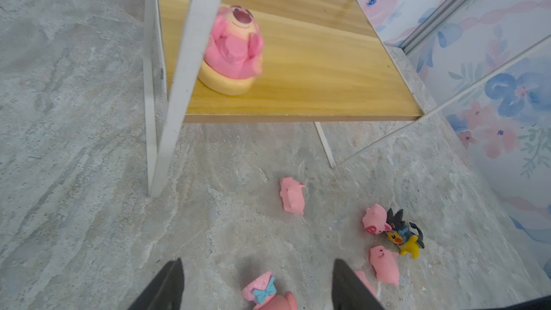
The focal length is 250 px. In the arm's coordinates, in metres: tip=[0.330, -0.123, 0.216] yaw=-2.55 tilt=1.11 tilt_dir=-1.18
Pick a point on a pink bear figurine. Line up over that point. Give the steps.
Pink bear figurine: pixel (382, 258)
Going straight down, the gripper lands at: (182, 294)
Gap right in the picture ≈ 0.263 m
Gap up in the picture ≈ 0.042 m
Picture right, in the arm's axes = (cos(yaw), sin(yaw)) = (cos(-2.55), sin(-2.55)) = (-0.830, -0.558)
Picture up, in the arm's axes = (-sin(yaw), cos(yaw)) = (0.558, -0.830)
Move = gap right × picture right + gap up × picture up = 0.263 × (-0.830, -0.558) + 0.042 × (0.558, -0.830) = (-0.195, -0.182) m
New position = tip + move = (0.330, -0.123) + (-0.195, -0.182) = (0.135, -0.305) m
Distance to move = √((-0.195)² + (-0.182)²) = 0.267 m
Already lined up (within 0.02 m)? 0.267 ≥ 0.02, so no
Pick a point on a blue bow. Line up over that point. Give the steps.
Blue bow: pixel (260, 293)
Going straight down, the gripper lands at: (182, 294)
Gap right in the picture ≈ 0.074 m
Gap up in the picture ≈ 0.001 m
Picture right, in the arm's axes = (cos(yaw), sin(yaw)) = (cos(-2.55), sin(-2.55)) = (-0.830, -0.558)
Picture up, in the arm's axes = (-sin(yaw), cos(yaw)) = (0.558, -0.830)
Move = gap right × picture right + gap up × picture up = 0.074 × (-0.830, -0.558) + 0.001 × (0.558, -0.830) = (-0.061, -0.042) m
New position = tip + move = (0.330, -0.123) + (-0.061, -0.042) = (0.269, -0.165) m
Distance to move = √((-0.061)² + (-0.042)²) = 0.074 m
Already lined up (within 0.02 m)? 0.074 ≥ 0.02, so no
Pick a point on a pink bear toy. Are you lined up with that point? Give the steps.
Pink bear toy: pixel (375, 224)
Going straight down, the gripper lands at: (182, 294)
Gap right in the picture ≈ 0.261 m
Gap up in the picture ≈ 0.084 m
Picture right, in the arm's axes = (cos(yaw), sin(yaw)) = (cos(-2.55), sin(-2.55)) = (-0.830, -0.558)
Picture up, in the arm's axes = (-sin(yaw), cos(yaw)) = (0.558, -0.830)
Move = gap right × picture right + gap up × picture up = 0.261 × (-0.830, -0.558) + 0.084 × (0.558, -0.830) = (-0.170, -0.215) m
New position = tip + move = (0.330, -0.123) + (-0.170, -0.215) = (0.160, -0.338) m
Distance to move = √((-0.170)² + (-0.215)²) = 0.274 m
Lined up (within 0.02 m)? 0.274 ≥ 0.02, so no
